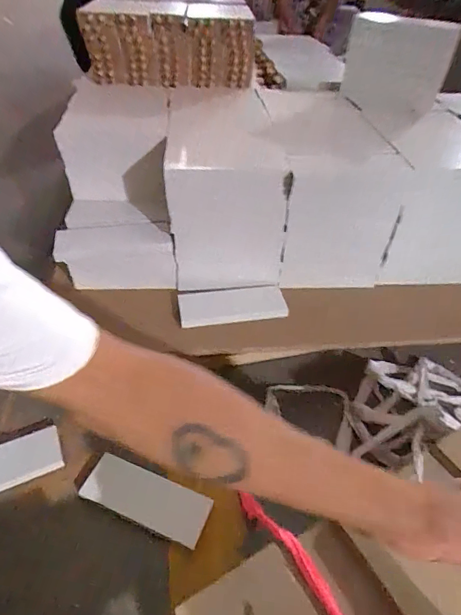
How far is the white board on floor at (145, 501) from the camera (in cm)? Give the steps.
Endpoints: (90, 474), (204, 526)
Real span: about 17.7 cm
Apparent span = sqrt((204 - 90)^2 + (526 - 474)^2) = 125 px
Focal length: about 390 px
Distance from the camera = focal length * real span / apparent span = 390 * 17.7 / 125 = 55.2 cm
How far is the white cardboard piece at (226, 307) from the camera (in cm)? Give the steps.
Endpoints: (179, 311), (285, 302)
Real span: about 18.5 cm
Apparent span = sqrt((285 - 179)^2 + (311 - 302)^2) = 106 px
Distance from the camera = focal length * real span / apparent span = 390 * 18.5 / 106 = 68.1 cm
